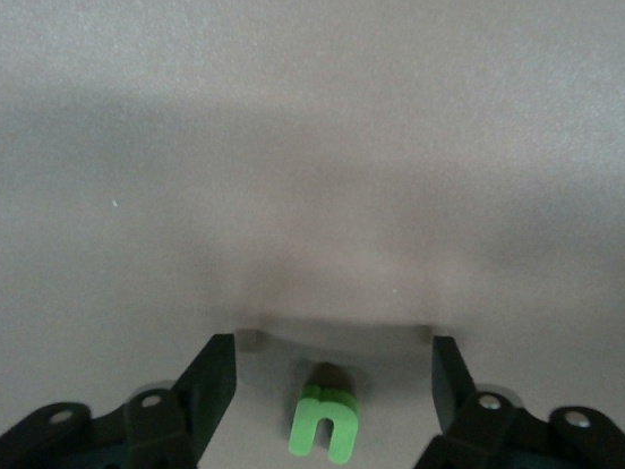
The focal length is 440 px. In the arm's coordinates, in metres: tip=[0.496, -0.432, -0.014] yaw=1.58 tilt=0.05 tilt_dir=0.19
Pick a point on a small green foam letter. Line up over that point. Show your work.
Small green foam letter: pixel (332, 404)
Spot straight below the gripper: (332, 369)
Gap right in the picture ≈ 0.000 m
Gap up in the picture ≈ -0.005 m
Picture right, in the arm's axes = (cos(yaw), sin(yaw)) = (cos(1.58), sin(1.58)) = (-0.009, 1.000)
Picture up, in the arm's axes = (-sin(yaw), cos(yaw)) = (-1.000, -0.009)
Move = gap right * picture right + gap up * picture up = 0.000 * (-0.009, 1.000) + (-0.005) * (-1.000, -0.009) = (0.005, 0.000) m
Target = tip + move = (0.496, -0.432) + (0.005, 0.000) = (0.501, -0.432) m
Length of the move = sqrt(0.005^2 + 0.000^2) = 0.005 m
Lined up before the move (within 0.02 m)? 0.005 < 0.02, so yes
